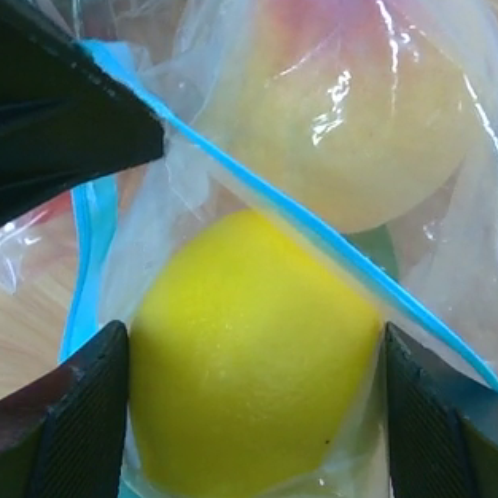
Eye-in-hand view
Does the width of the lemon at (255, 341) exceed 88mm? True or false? false
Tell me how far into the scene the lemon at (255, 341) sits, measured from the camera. It's 13.9cm away.
